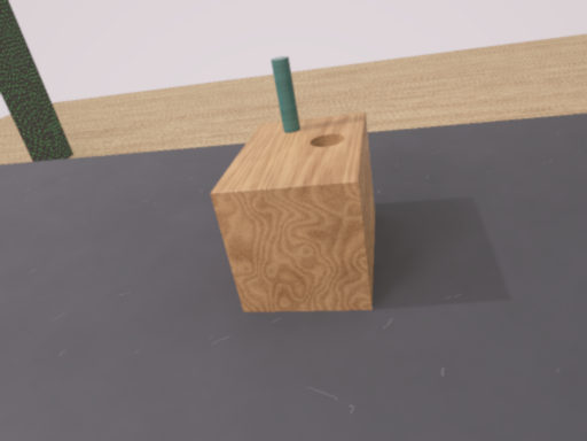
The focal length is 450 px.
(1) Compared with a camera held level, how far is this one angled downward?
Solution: 28°.
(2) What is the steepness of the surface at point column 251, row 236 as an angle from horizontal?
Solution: 90°.
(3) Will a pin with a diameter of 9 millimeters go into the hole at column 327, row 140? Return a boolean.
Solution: True
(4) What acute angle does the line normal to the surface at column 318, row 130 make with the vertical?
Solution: 1°.
